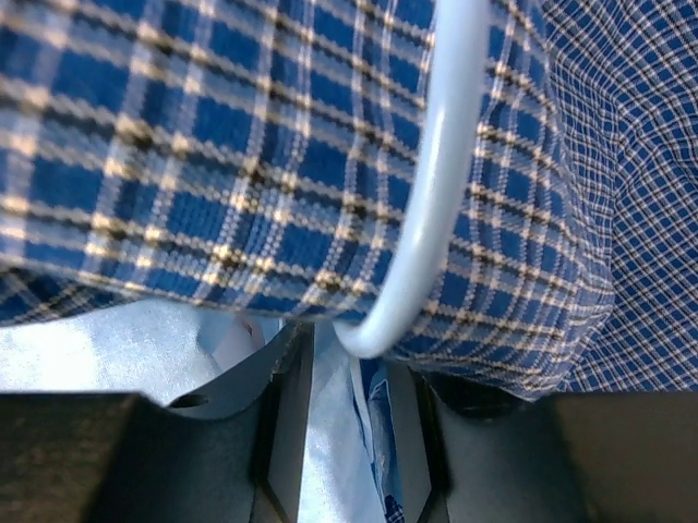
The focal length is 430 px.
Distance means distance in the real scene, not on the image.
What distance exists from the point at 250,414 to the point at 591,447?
4.9cm

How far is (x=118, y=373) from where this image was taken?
0.186 meters

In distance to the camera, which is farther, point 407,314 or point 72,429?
point 407,314

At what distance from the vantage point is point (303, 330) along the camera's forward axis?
125 mm

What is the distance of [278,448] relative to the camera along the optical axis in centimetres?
7.7

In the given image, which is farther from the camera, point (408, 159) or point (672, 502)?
point (408, 159)

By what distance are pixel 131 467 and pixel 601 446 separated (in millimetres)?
36

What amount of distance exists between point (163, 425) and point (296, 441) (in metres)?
0.066

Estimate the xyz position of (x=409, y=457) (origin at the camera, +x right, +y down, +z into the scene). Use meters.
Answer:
(0.011, 0.039, 0.086)

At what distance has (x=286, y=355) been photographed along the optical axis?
0.102m

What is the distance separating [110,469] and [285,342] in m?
0.081

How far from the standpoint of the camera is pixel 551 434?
33 mm

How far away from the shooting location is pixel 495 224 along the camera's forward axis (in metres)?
0.063

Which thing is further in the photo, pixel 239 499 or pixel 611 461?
pixel 239 499

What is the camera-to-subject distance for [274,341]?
0.113 meters

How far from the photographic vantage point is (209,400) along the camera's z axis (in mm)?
75

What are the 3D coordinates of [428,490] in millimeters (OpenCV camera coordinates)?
(12, 35, 66)

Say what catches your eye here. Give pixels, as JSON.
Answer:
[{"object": "hanger", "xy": [436, 196]}]
